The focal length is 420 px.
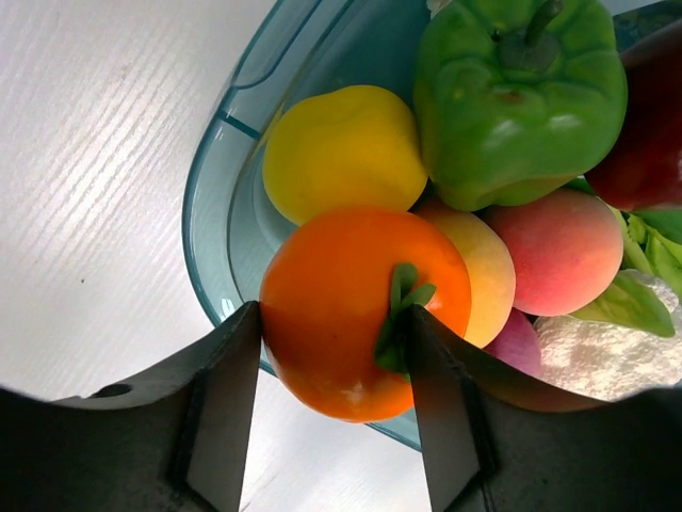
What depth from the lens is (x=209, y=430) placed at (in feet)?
0.277

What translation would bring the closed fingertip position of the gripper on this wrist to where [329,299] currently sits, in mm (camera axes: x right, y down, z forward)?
(-2, -7, -22)

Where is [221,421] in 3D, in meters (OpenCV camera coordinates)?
(-0.027, 0.037, 0.093)

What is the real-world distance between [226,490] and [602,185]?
19.0cm

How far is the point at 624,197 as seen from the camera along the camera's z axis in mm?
182

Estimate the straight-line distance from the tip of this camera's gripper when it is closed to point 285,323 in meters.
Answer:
0.024

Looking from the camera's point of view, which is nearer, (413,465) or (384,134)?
(384,134)

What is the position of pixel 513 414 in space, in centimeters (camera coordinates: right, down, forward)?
(2.5, 2.2, 5.9)

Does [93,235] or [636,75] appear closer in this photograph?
[636,75]

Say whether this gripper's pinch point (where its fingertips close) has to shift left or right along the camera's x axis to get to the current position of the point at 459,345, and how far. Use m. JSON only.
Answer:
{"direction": "right", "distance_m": 0.031}

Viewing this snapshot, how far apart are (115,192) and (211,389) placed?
164mm

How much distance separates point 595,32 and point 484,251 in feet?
0.315

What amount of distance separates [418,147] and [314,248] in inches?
2.65

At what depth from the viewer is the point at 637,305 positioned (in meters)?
0.222

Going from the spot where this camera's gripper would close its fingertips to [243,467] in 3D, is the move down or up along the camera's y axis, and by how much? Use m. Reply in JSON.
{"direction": "down", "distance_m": 0.040}

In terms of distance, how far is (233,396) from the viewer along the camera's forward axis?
10.4cm

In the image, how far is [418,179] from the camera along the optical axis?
175 millimetres

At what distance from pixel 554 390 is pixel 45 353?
264mm

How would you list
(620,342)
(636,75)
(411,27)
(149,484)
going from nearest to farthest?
(149,484)
(636,75)
(411,27)
(620,342)

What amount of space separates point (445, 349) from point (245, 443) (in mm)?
63

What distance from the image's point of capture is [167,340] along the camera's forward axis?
250 mm

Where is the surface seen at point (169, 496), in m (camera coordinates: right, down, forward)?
(-0.029, 0.040, 0.069)

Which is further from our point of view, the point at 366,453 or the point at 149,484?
the point at 366,453

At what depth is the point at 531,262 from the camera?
0.213 m

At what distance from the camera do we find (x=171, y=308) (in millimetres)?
242

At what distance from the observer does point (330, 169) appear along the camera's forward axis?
165mm

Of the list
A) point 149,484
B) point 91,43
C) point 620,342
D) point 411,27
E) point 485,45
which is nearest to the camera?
point 149,484
